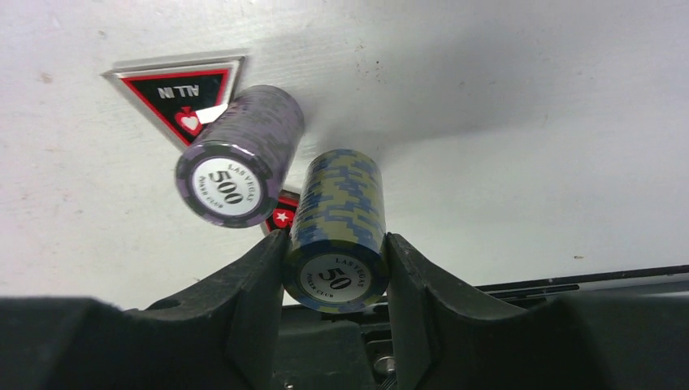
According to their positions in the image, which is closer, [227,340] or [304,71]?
[227,340]

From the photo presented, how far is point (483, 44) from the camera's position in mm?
164

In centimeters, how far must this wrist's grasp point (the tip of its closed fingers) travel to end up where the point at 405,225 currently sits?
8.9

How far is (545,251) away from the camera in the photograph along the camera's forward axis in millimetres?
234

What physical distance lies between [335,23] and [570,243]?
201 mm

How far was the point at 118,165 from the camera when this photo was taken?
210 mm

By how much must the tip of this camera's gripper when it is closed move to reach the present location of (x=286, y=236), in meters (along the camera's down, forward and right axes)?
(-0.001, -0.007, -0.019)

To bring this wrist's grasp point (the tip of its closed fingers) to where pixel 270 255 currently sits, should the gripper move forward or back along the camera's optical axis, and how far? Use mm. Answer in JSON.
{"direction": "back", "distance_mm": 37}

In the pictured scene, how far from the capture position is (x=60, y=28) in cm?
16.8

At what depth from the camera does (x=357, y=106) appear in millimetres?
184

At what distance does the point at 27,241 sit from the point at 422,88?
28.9 cm

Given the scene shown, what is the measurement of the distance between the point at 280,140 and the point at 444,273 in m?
0.086

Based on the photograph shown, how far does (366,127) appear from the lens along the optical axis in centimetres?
19.0

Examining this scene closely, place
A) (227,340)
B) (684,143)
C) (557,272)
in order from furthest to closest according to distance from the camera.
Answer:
1. (557,272)
2. (684,143)
3. (227,340)

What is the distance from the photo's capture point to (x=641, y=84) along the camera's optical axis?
171 mm

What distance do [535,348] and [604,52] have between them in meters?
0.180

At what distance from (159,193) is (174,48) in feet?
0.303

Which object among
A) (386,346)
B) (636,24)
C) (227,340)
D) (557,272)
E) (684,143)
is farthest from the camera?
(386,346)

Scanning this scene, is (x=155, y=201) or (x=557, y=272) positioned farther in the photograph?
(x=557, y=272)

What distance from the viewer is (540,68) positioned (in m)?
0.169

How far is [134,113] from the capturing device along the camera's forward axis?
0.191 meters

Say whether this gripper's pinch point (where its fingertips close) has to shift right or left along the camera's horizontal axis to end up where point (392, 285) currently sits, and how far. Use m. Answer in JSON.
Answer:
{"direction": "right", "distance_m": 0.021}

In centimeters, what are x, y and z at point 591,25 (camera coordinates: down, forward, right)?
(-7.7, 15.8, 11.3)

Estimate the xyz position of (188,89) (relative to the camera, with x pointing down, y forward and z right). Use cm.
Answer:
(-5.2, 17.6, -7.7)

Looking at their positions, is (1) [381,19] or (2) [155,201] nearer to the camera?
(1) [381,19]

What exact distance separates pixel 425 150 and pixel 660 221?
0.519 feet

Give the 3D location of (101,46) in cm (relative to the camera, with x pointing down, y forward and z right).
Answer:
(-7.3, 17.2, -11.9)
